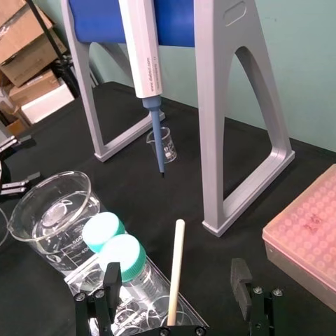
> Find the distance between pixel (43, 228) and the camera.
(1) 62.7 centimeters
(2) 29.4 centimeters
(2) 29.4 centimeters
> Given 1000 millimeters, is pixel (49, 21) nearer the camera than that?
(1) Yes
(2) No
(2) No
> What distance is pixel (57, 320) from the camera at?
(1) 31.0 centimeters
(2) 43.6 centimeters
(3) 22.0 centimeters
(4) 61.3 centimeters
(1) 31.0 centimeters
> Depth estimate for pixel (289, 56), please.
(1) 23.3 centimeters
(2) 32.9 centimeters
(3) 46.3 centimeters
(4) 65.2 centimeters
(4) 65.2 centimeters
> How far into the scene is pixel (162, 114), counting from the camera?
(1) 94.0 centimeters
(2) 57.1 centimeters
(2) 57.1 centimeters
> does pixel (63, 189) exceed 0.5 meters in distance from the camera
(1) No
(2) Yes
(1) No
